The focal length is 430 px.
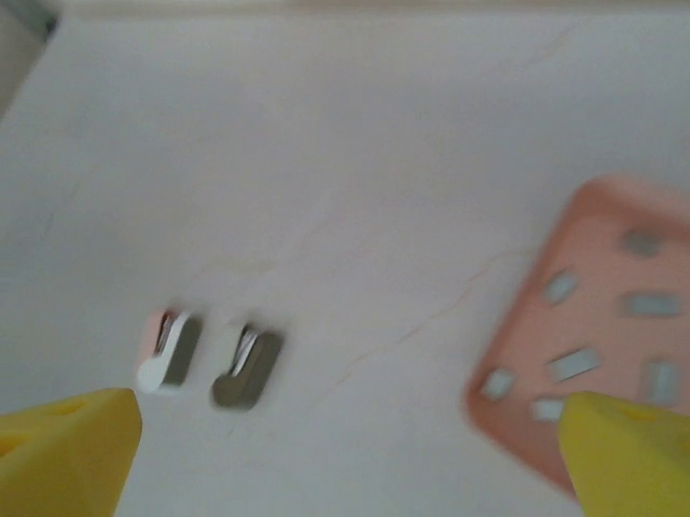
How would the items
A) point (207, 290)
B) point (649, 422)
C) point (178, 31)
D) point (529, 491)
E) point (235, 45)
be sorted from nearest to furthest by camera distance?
point (649, 422)
point (529, 491)
point (207, 290)
point (235, 45)
point (178, 31)

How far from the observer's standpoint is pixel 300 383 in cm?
31.6

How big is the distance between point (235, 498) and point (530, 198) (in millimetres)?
307

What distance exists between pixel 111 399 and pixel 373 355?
9.36 inches

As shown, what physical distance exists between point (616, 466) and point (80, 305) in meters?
0.443

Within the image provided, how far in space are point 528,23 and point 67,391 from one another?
52.1 cm

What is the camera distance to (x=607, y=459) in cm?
7.8

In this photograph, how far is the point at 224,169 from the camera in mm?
409

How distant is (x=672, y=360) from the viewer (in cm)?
25.5

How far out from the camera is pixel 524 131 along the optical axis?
0.334 metres

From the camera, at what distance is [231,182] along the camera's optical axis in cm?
40.1

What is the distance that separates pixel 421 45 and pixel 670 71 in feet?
0.652

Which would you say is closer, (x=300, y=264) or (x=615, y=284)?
(x=615, y=284)

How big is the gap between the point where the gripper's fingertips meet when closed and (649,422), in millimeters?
57

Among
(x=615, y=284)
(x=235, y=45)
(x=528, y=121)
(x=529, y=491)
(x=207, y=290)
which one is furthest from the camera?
(x=235, y=45)

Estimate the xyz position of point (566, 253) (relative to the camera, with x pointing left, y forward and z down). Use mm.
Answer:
(-155, 293, -3)

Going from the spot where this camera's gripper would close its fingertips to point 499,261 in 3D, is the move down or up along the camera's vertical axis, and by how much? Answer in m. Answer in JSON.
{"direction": "up", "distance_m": 0.032}

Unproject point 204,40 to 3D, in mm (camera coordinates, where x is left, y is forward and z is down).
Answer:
(160, 486, -253)

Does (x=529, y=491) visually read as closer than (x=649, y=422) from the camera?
No

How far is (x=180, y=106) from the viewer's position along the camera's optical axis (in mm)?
459

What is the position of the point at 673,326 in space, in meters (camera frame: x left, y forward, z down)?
(-0.206, 0.261, 0.043)

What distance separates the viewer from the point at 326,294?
0.335 meters

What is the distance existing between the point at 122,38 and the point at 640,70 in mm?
570

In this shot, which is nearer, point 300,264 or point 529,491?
point 529,491

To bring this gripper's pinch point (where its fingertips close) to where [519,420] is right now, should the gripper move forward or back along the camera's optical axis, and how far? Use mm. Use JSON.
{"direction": "forward", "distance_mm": 174}

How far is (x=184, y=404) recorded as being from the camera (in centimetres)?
33.6

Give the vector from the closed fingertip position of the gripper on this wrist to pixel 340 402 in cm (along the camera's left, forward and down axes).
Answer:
(0.3, 20.9, 6.9)
